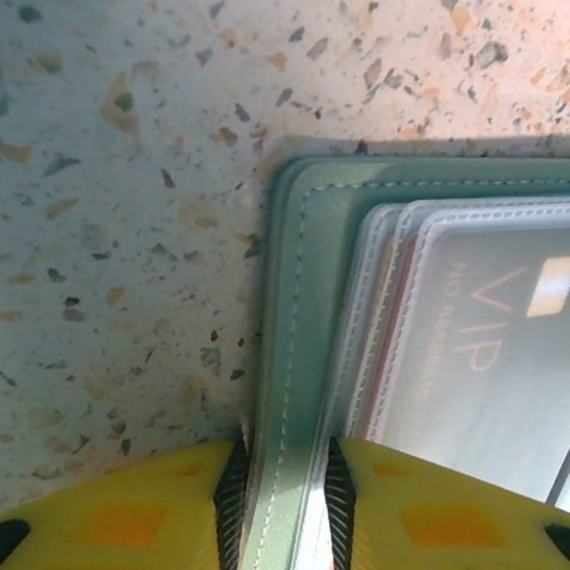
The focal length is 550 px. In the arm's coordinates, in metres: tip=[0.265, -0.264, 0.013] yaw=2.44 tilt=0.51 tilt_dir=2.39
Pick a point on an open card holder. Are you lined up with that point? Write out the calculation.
Open card holder: at (300, 293)
Where the gripper would land: (286, 465)
Offset right in the image ~ 0.003 m
Offset up in the image ~ 0.032 m
Image right, in the arm's axes = (cos(yaw), sin(yaw)) = (cos(2.44), sin(2.44)) = (-0.764, 0.645)
Image up, in the arm's axes = (-sin(yaw), cos(yaw)) = (-0.645, -0.764)
Move = offset right * image right + offset up * image up = 0.003 * (-0.764, 0.645) + 0.032 * (-0.645, -0.764) = (-0.023, -0.023) m
Goal = tip + move = (0.265, -0.264) + (-0.023, -0.023) = (0.242, -0.287) m
Length of the move = sqrt((-0.023)**2 + (-0.023)**2) = 0.033 m
Lined up (within 0.02 m)? 0.033 >= 0.02, so no
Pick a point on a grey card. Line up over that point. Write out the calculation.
Grey card: at (518, 335)
Where the gripper would land: (286, 465)
Offset right in the image ~ 0.043 m
Offset up in the image ~ 0.017 m
Image right, in the arm's axes = (cos(yaw), sin(yaw)) = (cos(2.44), sin(2.44)) = (-0.764, 0.645)
Image up, in the arm's axes = (-sin(yaw), cos(yaw)) = (-0.645, -0.764)
Move = offset right * image right + offset up * image up = 0.043 * (-0.764, 0.645) + 0.017 * (-0.645, -0.764) = (-0.044, 0.015) m
Goal = tip + move = (0.265, -0.264) + (-0.044, 0.015) = (0.221, -0.249) m
Length of the move = sqrt((-0.044)**2 + 0.015**2) = 0.046 m
Lined up to begin with (within 0.02 m)? 0.046 >= 0.02, so no
